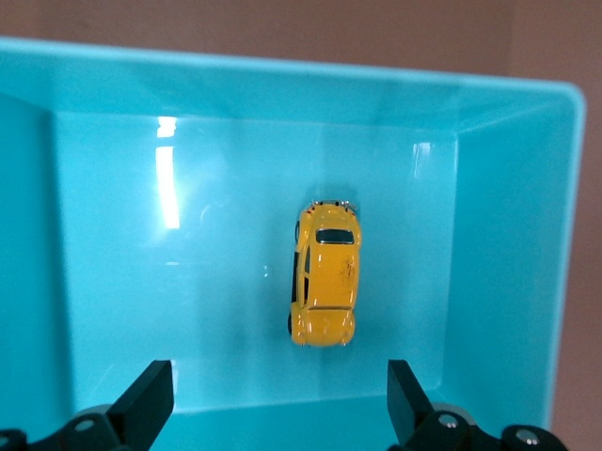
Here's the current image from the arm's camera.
With respect to the gripper tips, the lateral displacement of the bin at x=512, y=282 is 15 centimetres to the right.
Ignoring sideways offset, the bin at x=512, y=282 is ahead of the fingertips along the gripper's pointing direction by 8 centimetres.
The separation between the fingertips and the car at x=325, y=275 measures 9 centimetres.
To point right at the bin at x=512, y=282, the image-frame shift for the gripper is up.
